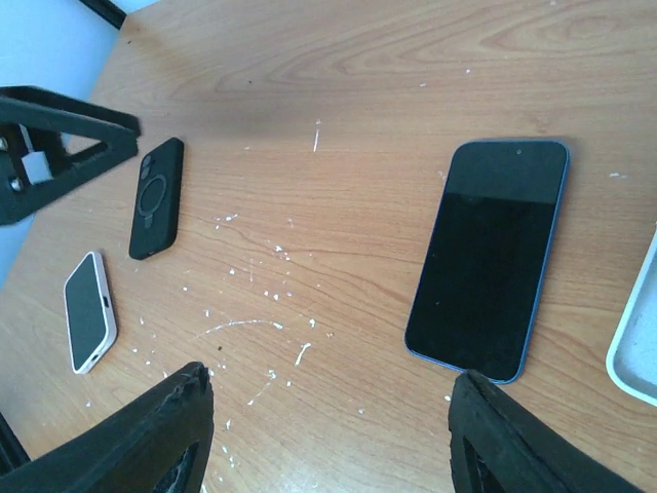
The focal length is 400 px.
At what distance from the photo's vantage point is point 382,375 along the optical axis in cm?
26.4

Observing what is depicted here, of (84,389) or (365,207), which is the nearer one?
(365,207)

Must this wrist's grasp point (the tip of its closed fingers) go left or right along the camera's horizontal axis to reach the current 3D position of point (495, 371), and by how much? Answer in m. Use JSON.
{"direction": "right", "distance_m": 0.091}

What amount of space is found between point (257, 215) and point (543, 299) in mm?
253

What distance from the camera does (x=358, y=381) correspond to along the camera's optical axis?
273 mm

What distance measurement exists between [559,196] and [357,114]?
0.183 meters

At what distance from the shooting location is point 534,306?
0.723 feet

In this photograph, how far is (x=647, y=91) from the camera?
0.749ft

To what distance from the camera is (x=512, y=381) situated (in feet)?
0.716

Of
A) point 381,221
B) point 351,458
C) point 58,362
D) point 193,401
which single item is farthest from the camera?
point 58,362

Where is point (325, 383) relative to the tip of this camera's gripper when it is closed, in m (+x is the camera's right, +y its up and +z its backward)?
(-0.003, -0.066, -0.190)

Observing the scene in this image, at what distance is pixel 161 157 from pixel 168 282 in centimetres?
16.9

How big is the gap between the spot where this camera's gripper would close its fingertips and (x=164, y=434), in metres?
0.040

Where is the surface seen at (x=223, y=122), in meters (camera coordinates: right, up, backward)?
(-0.122, 0.142, -0.467)

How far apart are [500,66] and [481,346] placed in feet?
0.651

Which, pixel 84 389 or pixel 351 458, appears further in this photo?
pixel 84 389

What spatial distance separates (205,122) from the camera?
1.607 feet

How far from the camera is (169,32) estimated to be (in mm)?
639

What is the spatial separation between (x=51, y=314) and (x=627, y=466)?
2.138 ft

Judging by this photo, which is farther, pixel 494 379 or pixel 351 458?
pixel 351 458

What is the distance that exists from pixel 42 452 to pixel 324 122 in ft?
1.634

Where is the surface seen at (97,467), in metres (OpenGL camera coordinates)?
(-0.030, -0.029, -0.052)

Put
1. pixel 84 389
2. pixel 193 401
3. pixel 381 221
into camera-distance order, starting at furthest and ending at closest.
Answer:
pixel 84 389 → pixel 381 221 → pixel 193 401

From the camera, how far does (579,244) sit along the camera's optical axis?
0.732ft

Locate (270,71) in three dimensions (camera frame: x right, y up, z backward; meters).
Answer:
(-0.064, 0.193, -0.446)

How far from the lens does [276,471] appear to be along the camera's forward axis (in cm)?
28.6

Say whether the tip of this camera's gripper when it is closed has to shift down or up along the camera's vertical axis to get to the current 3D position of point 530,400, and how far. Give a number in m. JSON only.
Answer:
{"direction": "down", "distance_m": 0.051}
